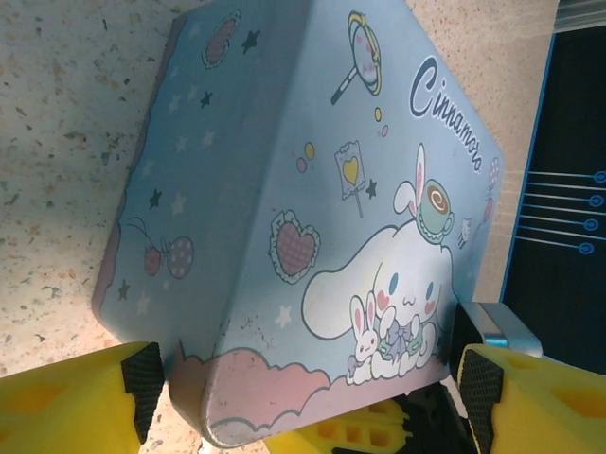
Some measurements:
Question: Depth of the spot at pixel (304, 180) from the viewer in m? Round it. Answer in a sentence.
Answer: The photo places the spot at pixel (304, 180) at a depth of 0.09 meters.

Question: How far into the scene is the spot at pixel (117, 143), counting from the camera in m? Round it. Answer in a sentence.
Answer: In camera coordinates, the spot at pixel (117, 143) has a depth of 0.13 meters.

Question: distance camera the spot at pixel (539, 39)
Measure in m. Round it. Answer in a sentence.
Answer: The spot at pixel (539, 39) lies at roughly 0.50 meters from the camera.

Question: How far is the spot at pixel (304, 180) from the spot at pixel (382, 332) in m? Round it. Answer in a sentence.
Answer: The distance separating the spot at pixel (304, 180) and the spot at pixel (382, 332) is roughly 0.07 meters.

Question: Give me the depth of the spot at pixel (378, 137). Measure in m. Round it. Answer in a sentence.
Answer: The depth of the spot at pixel (378, 137) is 0.11 meters.

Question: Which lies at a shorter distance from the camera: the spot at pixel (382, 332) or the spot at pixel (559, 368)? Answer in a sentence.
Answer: Comparing the spot at pixel (382, 332) with the spot at pixel (559, 368), the nearer to the camera is the spot at pixel (559, 368).

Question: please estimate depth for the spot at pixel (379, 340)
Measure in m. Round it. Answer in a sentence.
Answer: From where the picture was taken, the spot at pixel (379, 340) is about 0.13 meters away.

